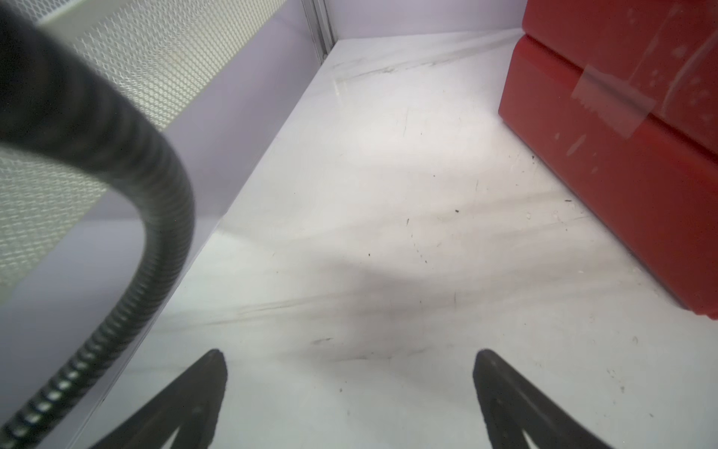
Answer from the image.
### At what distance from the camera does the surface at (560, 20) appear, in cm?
Somewhere near 16.4 centimeters.

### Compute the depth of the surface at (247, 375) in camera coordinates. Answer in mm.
199 millimeters.

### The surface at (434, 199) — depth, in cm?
It's about 23.9 centimeters away.

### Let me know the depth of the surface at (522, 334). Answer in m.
It's about 0.169 meters away.

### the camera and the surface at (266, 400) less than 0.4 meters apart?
Yes.

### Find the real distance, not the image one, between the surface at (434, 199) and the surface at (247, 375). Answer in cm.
Estimated: 21.3 centimeters.

